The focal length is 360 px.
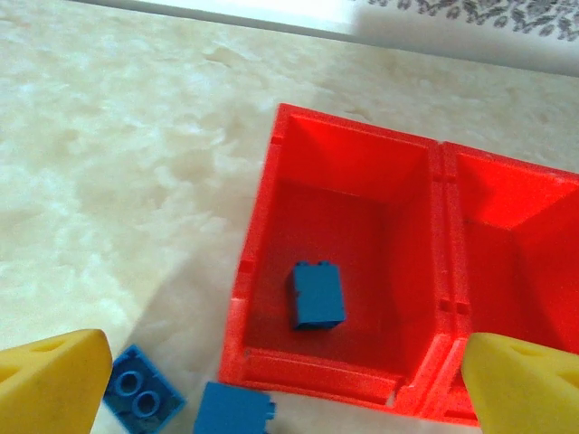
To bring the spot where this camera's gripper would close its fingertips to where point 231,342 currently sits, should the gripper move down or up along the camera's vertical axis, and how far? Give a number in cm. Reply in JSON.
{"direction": "down", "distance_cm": 3.3}

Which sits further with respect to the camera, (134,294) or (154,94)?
(154,94)

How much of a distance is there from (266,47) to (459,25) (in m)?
0.232

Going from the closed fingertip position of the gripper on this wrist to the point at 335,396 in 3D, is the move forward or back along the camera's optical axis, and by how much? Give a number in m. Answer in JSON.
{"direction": "forward", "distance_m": 0.118}

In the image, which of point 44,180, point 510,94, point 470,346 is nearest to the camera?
point 470,346

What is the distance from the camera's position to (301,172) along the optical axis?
29.5cm

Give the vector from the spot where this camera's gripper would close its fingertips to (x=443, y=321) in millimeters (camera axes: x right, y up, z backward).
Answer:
(86, -21, -99)

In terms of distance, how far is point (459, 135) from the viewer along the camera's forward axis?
14.77 inches

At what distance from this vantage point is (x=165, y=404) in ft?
0.679

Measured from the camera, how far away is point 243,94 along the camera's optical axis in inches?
13.99

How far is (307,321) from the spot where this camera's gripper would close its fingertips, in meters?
0.137

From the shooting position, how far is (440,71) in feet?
1.376

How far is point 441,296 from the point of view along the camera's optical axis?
20.0 centimetres

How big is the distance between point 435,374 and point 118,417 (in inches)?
7.10

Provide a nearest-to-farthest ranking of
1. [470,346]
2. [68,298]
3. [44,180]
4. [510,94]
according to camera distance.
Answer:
[470,346]
[68,298]
[44,180]
[510,94]

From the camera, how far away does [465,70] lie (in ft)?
1.403

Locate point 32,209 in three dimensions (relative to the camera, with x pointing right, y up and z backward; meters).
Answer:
(-0.192, 0.008, -0.269)

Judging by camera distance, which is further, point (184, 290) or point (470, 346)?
point (184, 290)

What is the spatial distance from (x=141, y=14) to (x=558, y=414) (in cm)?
46.5

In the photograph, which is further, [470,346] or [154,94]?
[154,94]

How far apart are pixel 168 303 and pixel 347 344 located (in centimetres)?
13.1

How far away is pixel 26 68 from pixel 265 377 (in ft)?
1.155

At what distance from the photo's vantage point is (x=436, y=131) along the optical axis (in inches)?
14.67

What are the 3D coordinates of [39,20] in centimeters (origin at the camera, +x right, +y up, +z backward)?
(-25.1, 20.5, -36.2)

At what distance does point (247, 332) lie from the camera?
9.75 inches

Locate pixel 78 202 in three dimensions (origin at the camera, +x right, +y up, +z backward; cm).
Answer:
(-16.1, 1.4, -27.7)

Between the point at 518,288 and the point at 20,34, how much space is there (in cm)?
52.0
